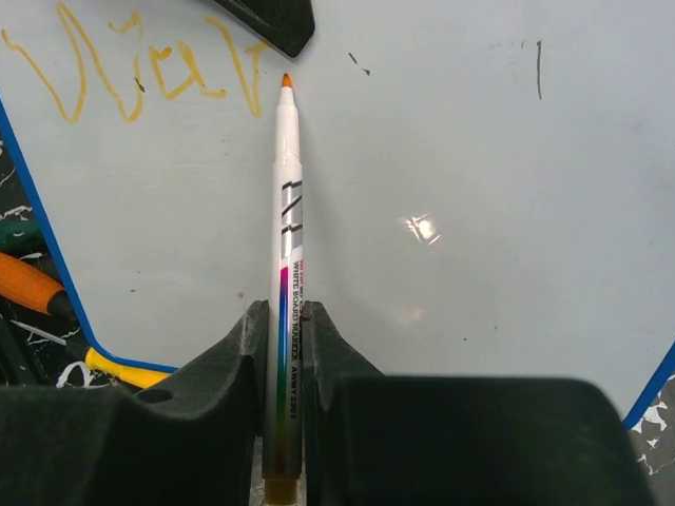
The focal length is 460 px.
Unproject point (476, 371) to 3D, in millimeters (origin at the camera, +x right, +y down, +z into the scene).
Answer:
(68, 58, 227)

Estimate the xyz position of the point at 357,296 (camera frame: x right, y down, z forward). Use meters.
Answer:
(0.009, 0.020, 0.211)

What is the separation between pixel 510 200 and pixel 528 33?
0.057 meters

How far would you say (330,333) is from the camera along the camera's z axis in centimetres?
11.0

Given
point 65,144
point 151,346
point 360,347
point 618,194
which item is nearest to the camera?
point 618,194

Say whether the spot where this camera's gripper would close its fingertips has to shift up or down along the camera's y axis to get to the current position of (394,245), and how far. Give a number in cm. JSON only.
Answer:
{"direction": "up", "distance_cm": 2.2}

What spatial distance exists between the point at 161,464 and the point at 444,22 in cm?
14.9

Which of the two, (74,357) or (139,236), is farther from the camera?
(74,357)

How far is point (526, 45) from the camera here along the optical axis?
5.68 inches

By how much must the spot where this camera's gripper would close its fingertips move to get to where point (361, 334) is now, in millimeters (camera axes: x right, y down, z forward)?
(28, 21, 76)

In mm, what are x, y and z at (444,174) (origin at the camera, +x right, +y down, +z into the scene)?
(39, -29, 172)

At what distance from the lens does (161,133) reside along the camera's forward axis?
17.8cm

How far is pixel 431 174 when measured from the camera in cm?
17.2

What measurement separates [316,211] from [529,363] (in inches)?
4.88

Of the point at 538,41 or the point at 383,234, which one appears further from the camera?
the point at 383,234

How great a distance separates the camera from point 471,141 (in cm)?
16.3

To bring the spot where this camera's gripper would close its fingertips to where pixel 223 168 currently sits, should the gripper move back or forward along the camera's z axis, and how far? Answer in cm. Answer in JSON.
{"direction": "forward", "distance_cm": 3.5}

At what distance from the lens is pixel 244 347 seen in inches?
3.83

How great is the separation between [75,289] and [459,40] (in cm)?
21.9

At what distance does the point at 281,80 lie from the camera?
0.160 m

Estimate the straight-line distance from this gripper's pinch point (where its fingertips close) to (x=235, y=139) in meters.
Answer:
0.072

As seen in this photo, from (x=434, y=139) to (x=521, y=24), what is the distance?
0.141 feet

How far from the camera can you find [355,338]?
22.7 cm

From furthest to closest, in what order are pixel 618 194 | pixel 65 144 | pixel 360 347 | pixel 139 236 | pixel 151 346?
1. pixel 151 346
2. pixel 360 347
3. pixel 139 236
4. pixel 65 144
5. pixel 618 194

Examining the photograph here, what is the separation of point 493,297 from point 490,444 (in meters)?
0.177

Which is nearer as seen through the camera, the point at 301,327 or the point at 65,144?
the point at 301,327

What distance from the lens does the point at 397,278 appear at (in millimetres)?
202
